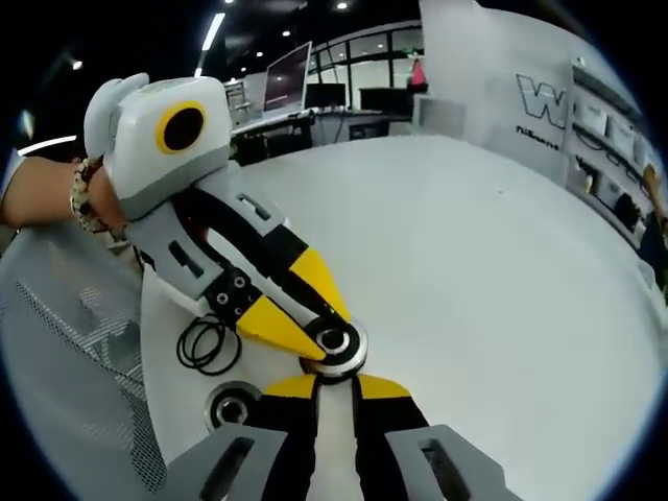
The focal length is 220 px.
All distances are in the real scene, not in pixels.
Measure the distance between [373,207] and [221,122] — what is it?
0.22 metres

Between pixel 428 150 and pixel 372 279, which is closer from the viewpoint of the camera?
pixel 372 279

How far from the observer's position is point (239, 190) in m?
0.12

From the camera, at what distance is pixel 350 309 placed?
16.3 centimetres

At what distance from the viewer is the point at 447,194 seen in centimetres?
31.4

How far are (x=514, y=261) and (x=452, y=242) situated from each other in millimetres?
82

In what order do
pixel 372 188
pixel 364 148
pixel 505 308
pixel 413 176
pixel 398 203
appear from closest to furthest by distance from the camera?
pixel 505 308
pixel 398 203
pixel 372 188
pixel 413 176
pixel 364 148

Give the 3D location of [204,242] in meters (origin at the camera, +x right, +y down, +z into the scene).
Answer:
(-0.070, -0.013, 0.101)

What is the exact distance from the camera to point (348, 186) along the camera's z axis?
338 mm

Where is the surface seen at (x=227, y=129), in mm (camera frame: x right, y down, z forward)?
(-60, -75, 93)

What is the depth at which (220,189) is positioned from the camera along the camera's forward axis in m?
0.11

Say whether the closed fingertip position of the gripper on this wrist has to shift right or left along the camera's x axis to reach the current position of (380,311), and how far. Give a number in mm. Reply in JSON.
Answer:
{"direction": "right", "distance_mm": 29}

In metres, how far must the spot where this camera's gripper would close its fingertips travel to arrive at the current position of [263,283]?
0.10

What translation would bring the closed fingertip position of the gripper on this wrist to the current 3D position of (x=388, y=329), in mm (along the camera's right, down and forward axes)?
(33, -18, 23)

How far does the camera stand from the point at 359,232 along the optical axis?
0.24 metres

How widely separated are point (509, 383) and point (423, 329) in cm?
8.2

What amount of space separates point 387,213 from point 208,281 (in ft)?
0.75

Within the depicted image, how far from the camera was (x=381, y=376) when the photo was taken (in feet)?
0.40

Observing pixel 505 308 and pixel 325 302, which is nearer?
pixel 325 302

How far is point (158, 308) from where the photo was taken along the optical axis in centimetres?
16.6

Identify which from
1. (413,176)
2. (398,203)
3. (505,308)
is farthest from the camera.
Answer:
(413,176)

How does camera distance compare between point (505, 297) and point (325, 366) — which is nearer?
point (325, 366)

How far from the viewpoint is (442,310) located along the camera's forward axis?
156 millimetres

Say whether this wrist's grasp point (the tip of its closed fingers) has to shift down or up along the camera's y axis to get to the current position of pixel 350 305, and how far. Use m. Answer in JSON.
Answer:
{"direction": "up", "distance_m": 0.032}

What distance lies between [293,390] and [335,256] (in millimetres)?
144

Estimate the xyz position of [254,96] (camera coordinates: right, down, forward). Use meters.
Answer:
(-1.825, -3.766, 3.551)

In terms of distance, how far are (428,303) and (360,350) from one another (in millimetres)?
76
